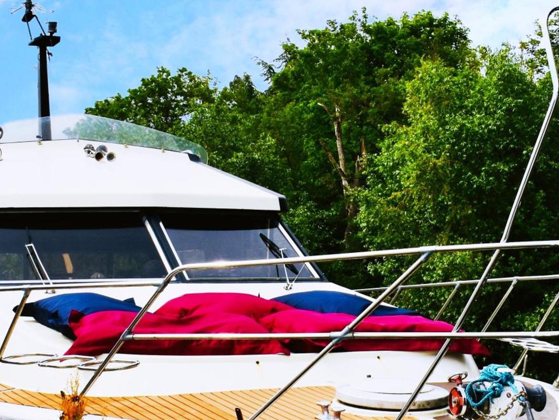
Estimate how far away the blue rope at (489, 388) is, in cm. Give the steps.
Edges: (466, 401), (512, 371)
Actual size ≈ 26.8 cm
Size in pixels = √((512 - 466)² + (401 - 371)²) = 55 px
Focal length ≈ 930 px
Depth = focal length · actual size / size in pixels = 930 · 26.8 / 55 = 453.2 cm
